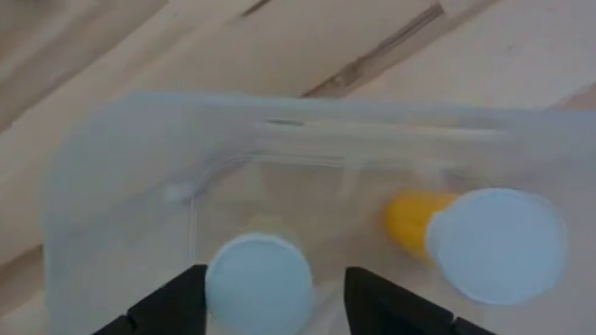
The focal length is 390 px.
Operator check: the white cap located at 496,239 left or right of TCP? The answer is right.
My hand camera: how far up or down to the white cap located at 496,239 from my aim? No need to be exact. Just 23 millimeters up.
